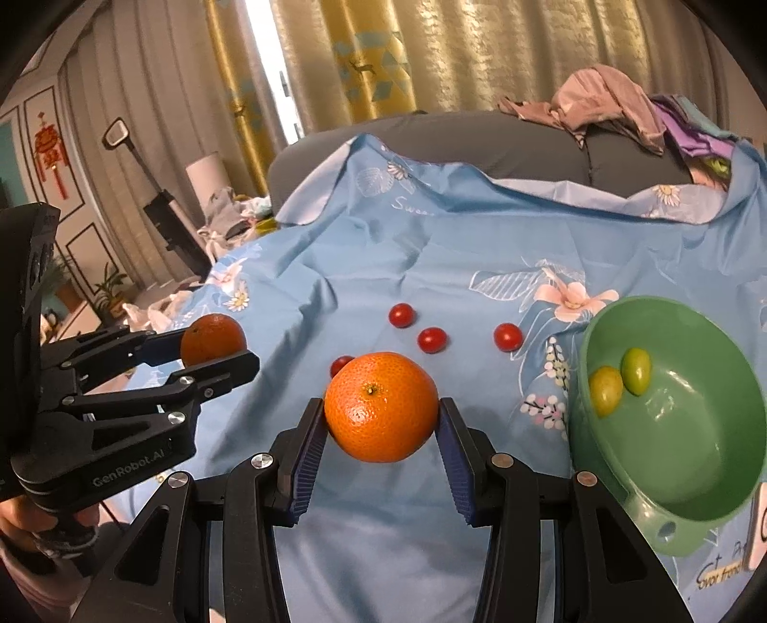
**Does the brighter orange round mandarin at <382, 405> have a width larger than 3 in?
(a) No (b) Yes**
(a)

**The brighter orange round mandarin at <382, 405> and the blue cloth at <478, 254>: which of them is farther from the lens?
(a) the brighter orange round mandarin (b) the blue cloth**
(b)

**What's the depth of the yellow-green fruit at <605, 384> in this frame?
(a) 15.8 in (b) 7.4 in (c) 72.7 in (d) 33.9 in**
(b)

